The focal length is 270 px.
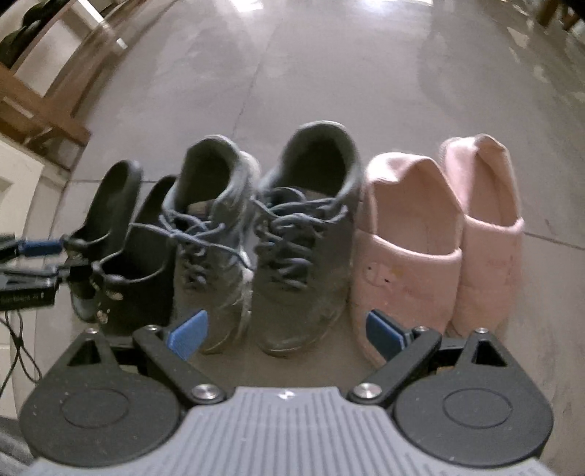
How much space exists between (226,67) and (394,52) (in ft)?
0.985

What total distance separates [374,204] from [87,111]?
0.731 meters

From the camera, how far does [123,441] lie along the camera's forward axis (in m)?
0.036

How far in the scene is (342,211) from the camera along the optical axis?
0.219 meters

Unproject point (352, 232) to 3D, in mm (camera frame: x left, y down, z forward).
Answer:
(-58, -13, 239)

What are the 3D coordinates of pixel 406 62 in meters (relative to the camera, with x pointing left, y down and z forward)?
(-0.197, -0.305, 0.341)

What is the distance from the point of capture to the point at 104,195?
1.188 feet

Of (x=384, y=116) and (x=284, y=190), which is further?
(x=384, y=116)

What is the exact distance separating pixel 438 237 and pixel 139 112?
0.547 metres

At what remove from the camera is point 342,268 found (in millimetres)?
250

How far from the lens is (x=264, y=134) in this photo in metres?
0.358

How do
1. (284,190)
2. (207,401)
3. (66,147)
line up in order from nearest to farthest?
(207,401), (284,190), (66,147)

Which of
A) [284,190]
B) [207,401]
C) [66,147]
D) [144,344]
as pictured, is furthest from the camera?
[66,147]

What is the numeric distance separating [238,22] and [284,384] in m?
0.686

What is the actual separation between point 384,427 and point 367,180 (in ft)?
0.732

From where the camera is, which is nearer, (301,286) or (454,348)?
(454,348)

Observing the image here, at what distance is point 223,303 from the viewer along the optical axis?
269 mm

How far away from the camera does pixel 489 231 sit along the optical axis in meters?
0.189

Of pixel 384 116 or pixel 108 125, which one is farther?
pixel 108 125

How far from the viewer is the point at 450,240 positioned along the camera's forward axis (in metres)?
0.216

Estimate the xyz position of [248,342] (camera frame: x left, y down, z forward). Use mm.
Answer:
(46, 113, 304)

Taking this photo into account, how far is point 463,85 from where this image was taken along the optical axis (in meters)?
0.314

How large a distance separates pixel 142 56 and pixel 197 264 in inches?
24.94
